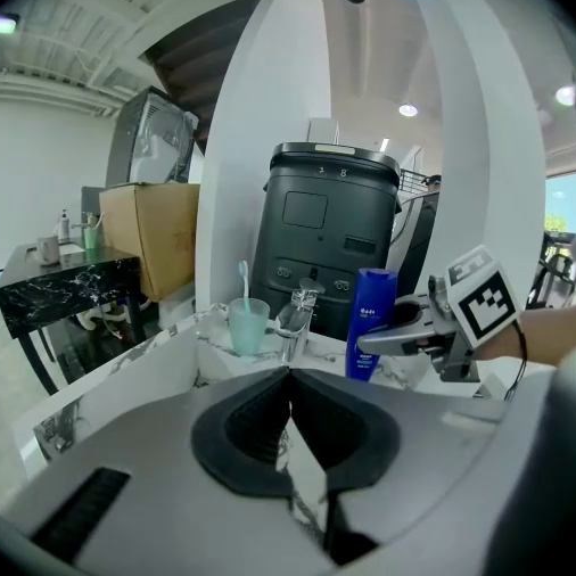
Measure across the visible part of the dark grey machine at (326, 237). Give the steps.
Physical size: about 50.7 cm
Edge pixels: (261, 222), (388, 252)
Size in pixels = sqrt((388 - 261)^2 + (252 - 222)^2) = 130 px
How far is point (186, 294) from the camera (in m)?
0.987
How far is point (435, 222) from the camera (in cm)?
40.9
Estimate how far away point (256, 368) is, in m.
0.304
